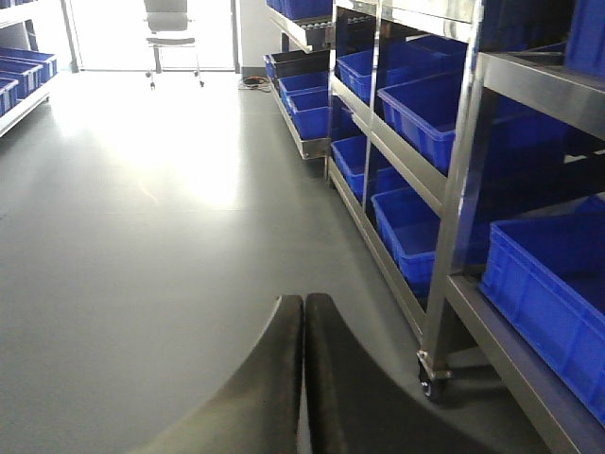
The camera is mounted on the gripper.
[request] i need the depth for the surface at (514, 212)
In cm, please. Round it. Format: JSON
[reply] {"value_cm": 112}
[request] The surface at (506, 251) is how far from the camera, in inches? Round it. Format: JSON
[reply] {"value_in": 37}
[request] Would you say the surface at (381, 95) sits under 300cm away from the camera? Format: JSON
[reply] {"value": true}
